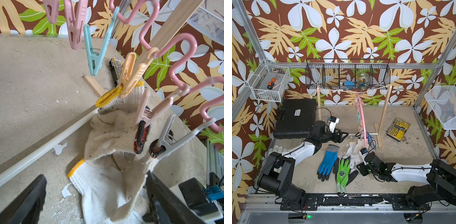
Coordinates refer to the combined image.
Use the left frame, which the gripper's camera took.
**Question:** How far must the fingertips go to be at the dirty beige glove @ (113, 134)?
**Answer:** 0.136 m

